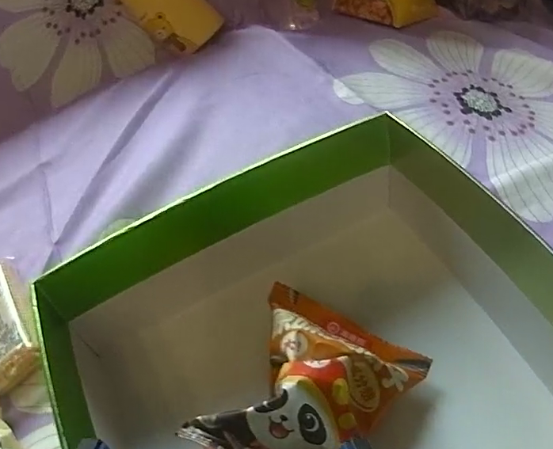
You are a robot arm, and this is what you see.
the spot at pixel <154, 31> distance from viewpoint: 19.2 in
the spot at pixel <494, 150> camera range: 13.4 in
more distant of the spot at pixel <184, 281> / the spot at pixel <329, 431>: the spot at pixel <184, 281>
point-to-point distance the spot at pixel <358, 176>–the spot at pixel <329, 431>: 5.8 in
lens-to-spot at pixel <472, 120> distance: 14.4 in
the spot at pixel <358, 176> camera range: 10.7 in
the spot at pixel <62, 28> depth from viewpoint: 19.4 in
